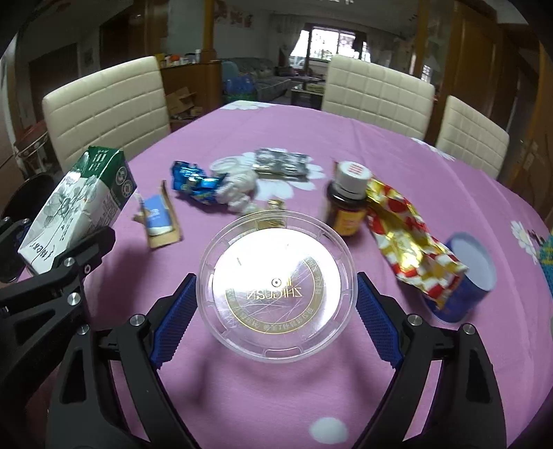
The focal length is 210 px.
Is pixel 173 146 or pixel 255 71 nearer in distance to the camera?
pixel 173 146

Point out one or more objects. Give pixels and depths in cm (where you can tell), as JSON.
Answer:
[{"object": "small open box", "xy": [160, 218], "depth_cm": 20.8}, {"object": "blue tub", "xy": [461, 281]}, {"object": "blue wrapper", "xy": [193, 180], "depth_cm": 21.5}, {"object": "brown bottle", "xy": [348, 201], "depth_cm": 17.9}, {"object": "foil blister pack", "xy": [280, 161], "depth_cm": 29.1}, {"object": "clear round plastic lid", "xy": [275, 288]}]

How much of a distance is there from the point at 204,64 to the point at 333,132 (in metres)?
2.097

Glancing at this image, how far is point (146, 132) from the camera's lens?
53.1cm

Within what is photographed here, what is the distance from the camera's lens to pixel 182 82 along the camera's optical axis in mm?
1832

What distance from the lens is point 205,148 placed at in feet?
1.089

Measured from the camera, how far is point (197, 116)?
1997 mm

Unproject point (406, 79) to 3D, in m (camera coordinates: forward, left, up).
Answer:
(0.511, -0.450, 0.499)

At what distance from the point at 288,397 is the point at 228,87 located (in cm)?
277.2

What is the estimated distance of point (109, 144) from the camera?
424 mm

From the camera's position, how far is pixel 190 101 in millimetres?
1944

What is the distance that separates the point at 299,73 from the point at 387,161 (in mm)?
5755

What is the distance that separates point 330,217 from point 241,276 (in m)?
0.106

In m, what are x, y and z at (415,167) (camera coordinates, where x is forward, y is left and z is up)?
(0.361, -0.284, 0.116)

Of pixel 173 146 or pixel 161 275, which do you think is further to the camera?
pixel 173 146

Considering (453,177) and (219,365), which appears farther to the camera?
(453,177)

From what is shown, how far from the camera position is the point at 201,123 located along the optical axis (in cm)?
42.9

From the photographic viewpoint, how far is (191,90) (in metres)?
1.888
